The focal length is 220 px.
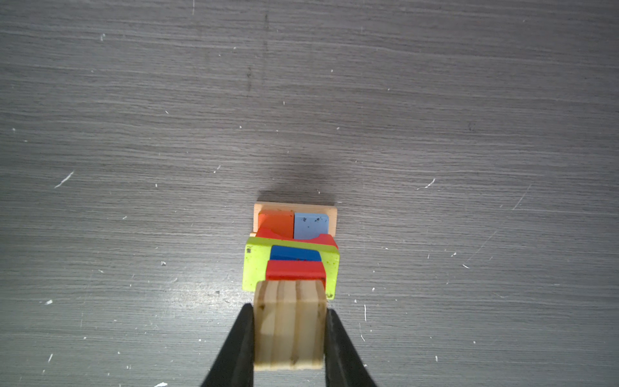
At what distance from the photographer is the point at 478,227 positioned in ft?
0.69

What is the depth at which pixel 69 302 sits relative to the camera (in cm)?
21.9

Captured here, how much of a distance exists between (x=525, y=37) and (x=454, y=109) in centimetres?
7.9

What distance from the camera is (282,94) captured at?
19.3cm

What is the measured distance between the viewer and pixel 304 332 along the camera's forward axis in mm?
89

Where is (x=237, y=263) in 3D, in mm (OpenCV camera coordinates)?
(-60, 64, 214)

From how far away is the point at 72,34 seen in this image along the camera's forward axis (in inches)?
7.33

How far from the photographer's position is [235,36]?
187 millimetres

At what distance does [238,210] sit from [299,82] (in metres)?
0.12

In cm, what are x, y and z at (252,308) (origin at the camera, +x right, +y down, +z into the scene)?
(-1.9, 4.5, 9.1)

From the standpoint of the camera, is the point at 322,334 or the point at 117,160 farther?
the point at 117,160

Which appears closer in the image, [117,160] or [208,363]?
[117,160]

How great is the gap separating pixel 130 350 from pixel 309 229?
228 mm

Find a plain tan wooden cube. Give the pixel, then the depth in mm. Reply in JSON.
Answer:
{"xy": [289, 326], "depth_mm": 89}

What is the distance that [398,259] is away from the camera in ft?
0.70

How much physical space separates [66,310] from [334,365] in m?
0.30

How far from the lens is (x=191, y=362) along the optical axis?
0.23 meters

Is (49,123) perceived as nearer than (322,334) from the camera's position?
No
